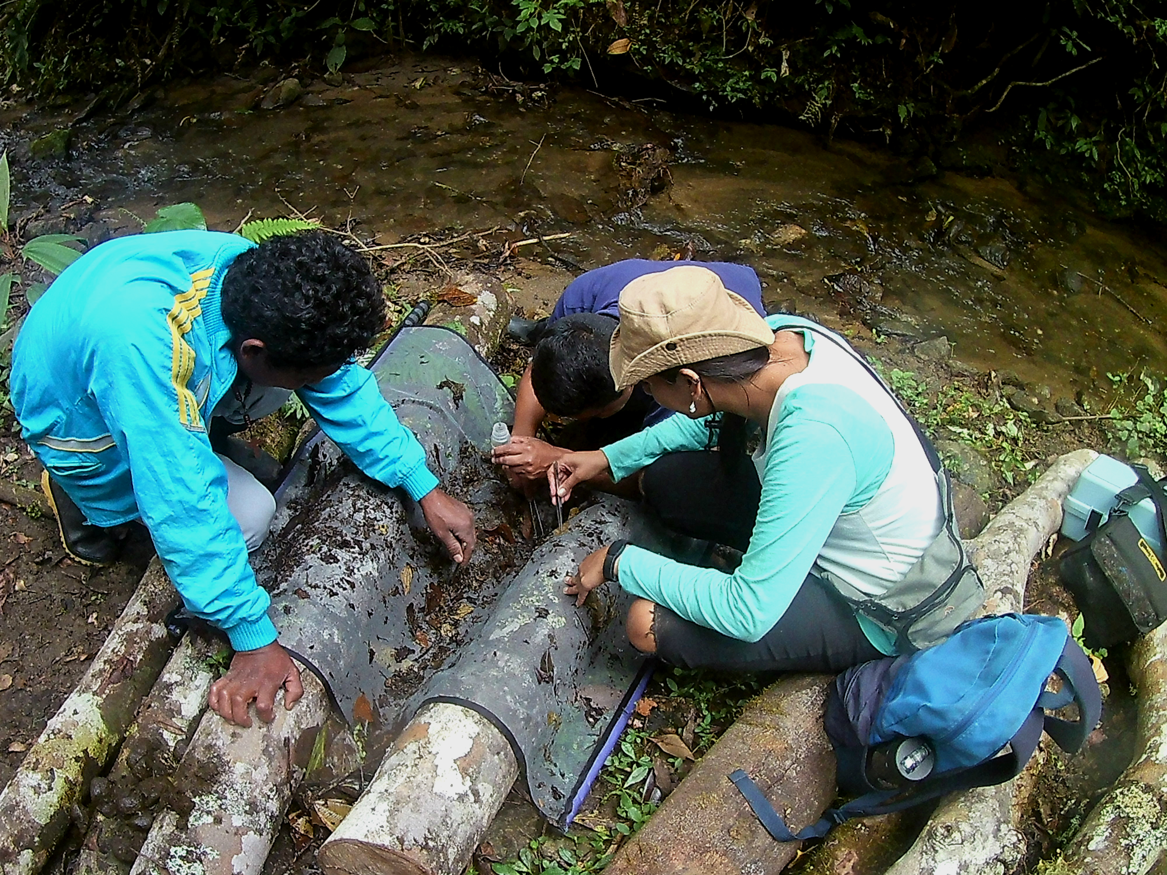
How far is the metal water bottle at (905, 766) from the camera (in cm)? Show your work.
Edge pixels: (866, 763), (935, 763)
Physical size ≈ 20.0 cm
Apparent size = 935 − 866 = 69 px
Focal length ≈ 860 px
Depth = focal length × physical size ÷ apparent size = 860 × 20.0 ÷ 69 = 249.3 cm
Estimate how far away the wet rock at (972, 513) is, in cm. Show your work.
Edge pixels: (955, 479), (964, 539)
Physical size ≈ 28.4 cm
Apparent size = √((964 − 955)² + (539 − 479)²) = 61 px
Depth = focal length × physical size ÷ apparent size = 860 × 28.4 ÷ 61 = 400.4 cm
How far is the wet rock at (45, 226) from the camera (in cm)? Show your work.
Edge pixels: (24, 230), (66, 222)
Physical size ≈ 29.7 cm
Apparent size = √((66 − 24)² + (230 − 222)²) = 43 px
Depth = focal length × physical size ÷ apparent size = 860 × 29.7 ÷ 43 = 594.0 cm
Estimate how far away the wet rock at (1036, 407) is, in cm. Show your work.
Edge pixels: (1006, 394), (1062, 418)
Physical size ≈ 36.3 cm
Apparent size = √((1062 − 1006)² + (418 − 394)²) = 61 px
Depth = focal length × physical size ÷ apparent size = 860 × 36.3 ÷ 61 = 511.8 cm
